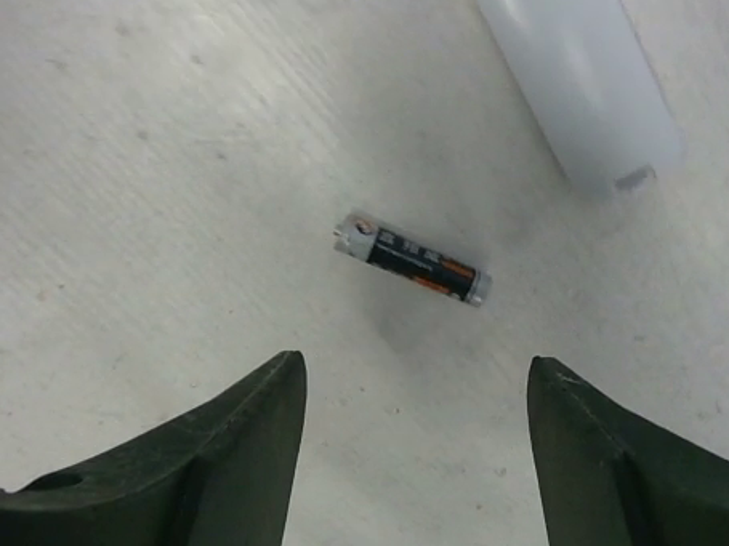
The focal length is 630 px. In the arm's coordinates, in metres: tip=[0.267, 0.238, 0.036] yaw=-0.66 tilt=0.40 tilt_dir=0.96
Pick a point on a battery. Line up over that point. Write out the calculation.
Battery: at (367, 237)
Going straight down, the gripper lands at: (417, 302)
Error right in the image: about -0.013 m
Error up in the image: about 0.023 m
Image right, in the arm's axes = (cos(yaw), sin(yaw)) = (cos(-0.66), sin(-0.66)) = (0.790, -0.613)
Image up, in the arm's axes = (-sin(yaw), cos(yaw)) = (0.613, 0.790)
Move = error right * image right + error up * image up = -0.013 * (0.790, -0.613) + 0.023 * (0.613, 0.790) = (0.004, 0.026) m
New position = tip + move = (0.267, 0.238) + (0.004, 0.026) = (0.271, 0.264) m
Distance to move = sqrt(0.004^2 + 0.026^2) = 0.026 m
Lined up already (within 0.02 m)? 0.026 >= 0.02, so no
